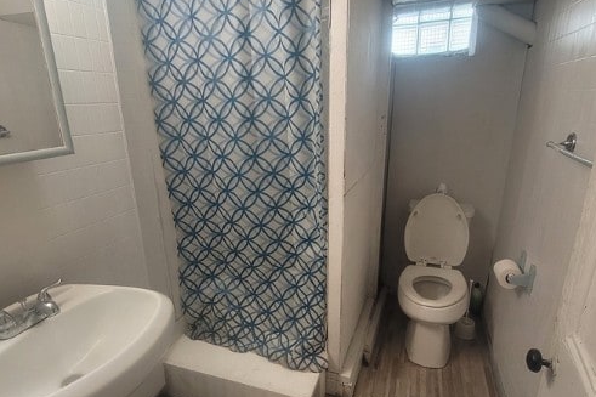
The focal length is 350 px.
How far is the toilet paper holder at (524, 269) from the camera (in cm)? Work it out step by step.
Edge pixels: (532, 264), (514, 291)
Real size ≈ 14.4 cm
Apparent size = sqrt((532 - 514)^2 + (291 - 264)^2) = 32 px
Depth = focal length * real size / apparent size = 350 * 14.4 / 32 = 157.5 cm
